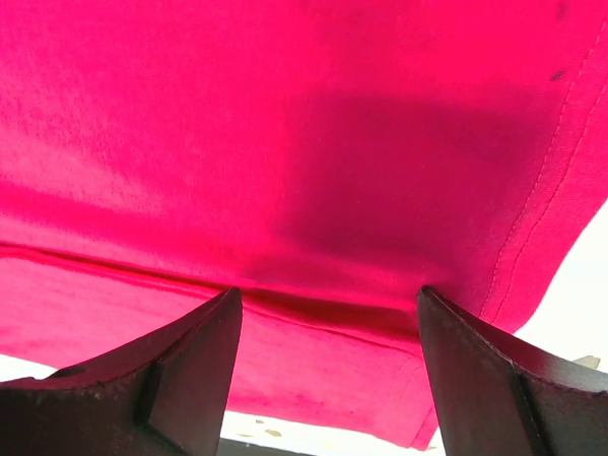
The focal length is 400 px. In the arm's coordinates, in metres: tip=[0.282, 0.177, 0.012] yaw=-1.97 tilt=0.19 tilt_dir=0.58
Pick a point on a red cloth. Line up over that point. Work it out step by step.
Red cloth: pixel (328, 157)
Going straight down, the gripper lands at: (329, 295)
Error right in the image ≈ 0.000 m
Error up in the image ≈ 0.059 m
Image right, in the arm's axes = (cos(yaw), sin(yaw)) = (cos(-1.97), sin(-1.97)) = (-0.389, -0.921)
Image up, in the arm's axes = (-sin(yaw), cos(yaw)) = (0.921, -0.389)
Move = error right * image right + error up * image up = 0.000 * (-0.389, -0.921) + 0.059 * (0.921, -0.389) = (0.054, -0.023) m
New position = tip + move = (0.282, 0.177) + (0.054, -0.023) = (0.336, 0.154) m
Distance to move = sqrt(0.054^2 + (-0.023)^2) = 0.059 m
Lined up before moving (within 0.02 m)? 0.059 >= 0.02, so no
